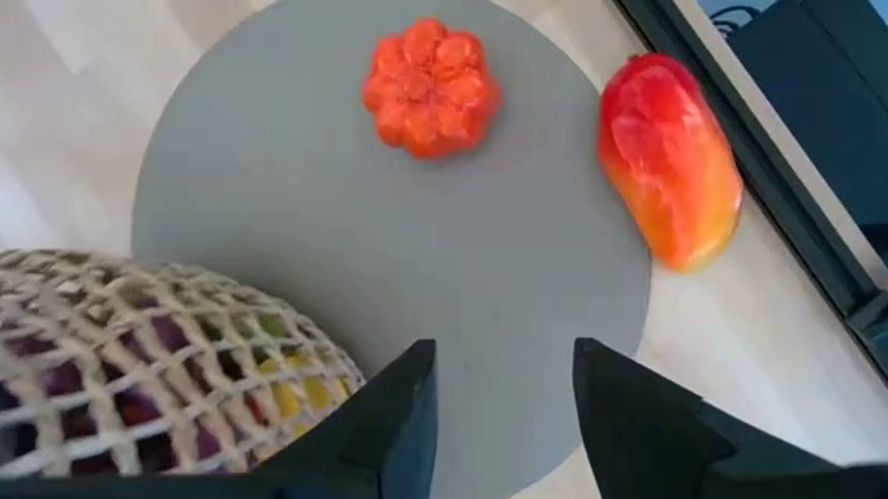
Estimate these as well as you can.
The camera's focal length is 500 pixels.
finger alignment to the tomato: left: 27mm; up: 57mm
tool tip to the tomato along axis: 202mm
